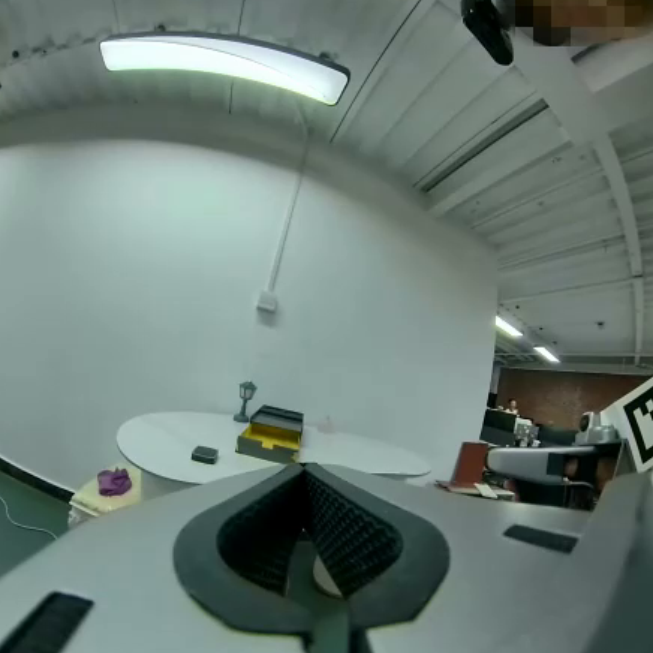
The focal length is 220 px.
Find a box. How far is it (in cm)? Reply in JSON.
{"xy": [274, 433], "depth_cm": 82.6}
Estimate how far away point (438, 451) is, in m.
1.454
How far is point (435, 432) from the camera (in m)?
1.440
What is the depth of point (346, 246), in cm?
125.5
